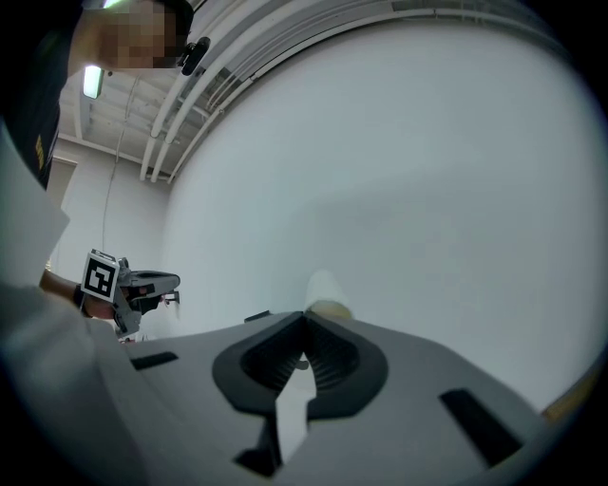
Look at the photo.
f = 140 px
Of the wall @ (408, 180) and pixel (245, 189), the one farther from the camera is pixel (245, 189).
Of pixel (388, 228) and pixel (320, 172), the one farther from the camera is pixel (320, 172).
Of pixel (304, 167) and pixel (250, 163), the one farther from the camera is pixel (250, 163).
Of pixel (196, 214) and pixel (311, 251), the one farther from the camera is pixel (196, 214).
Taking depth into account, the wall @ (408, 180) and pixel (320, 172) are 8 in apart.
